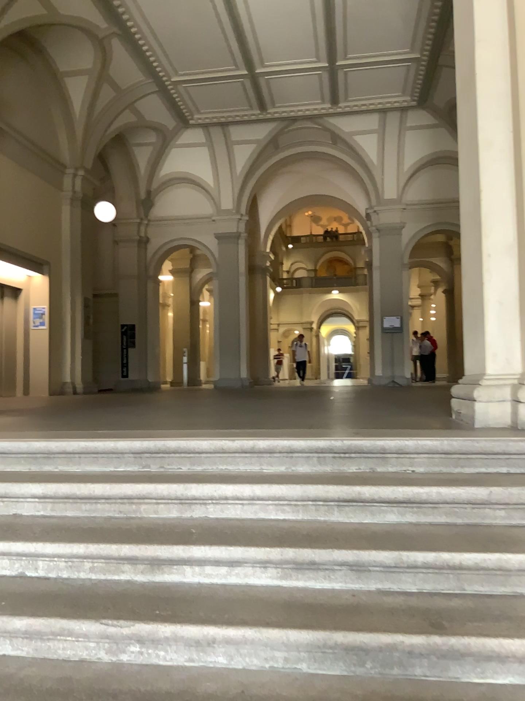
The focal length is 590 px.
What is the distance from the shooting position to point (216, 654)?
1.75m

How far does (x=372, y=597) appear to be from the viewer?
1.90 m

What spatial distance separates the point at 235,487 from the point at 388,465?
0.66 metres

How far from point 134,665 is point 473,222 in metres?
2.70

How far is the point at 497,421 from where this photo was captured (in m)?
3.00

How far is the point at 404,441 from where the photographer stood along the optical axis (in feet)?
8.50

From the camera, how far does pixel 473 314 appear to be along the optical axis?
3209mm

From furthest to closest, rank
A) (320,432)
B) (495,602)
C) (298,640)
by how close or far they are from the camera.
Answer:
1. (320,432)
2. (495,602)
3. (298,640)

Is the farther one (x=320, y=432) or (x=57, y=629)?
(x=320, y=432)

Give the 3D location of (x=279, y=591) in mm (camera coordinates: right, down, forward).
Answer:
(58, 824, 1944)

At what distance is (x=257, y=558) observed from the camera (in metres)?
2.06

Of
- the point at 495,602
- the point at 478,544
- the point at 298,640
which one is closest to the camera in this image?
the point at 298,640

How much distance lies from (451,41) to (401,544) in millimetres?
3309

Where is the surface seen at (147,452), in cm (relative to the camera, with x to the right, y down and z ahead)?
(-53, 51, 274)

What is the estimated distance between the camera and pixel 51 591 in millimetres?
1983

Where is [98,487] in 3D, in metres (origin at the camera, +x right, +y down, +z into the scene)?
(-0.70, 0.62, 2.52)

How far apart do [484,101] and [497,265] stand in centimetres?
92

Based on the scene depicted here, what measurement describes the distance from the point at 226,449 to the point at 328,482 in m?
0.50

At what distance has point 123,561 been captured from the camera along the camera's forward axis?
2123mm

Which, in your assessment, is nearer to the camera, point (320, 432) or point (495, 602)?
point (495, 602)

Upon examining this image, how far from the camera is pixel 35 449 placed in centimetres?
273

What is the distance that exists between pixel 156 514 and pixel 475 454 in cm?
134
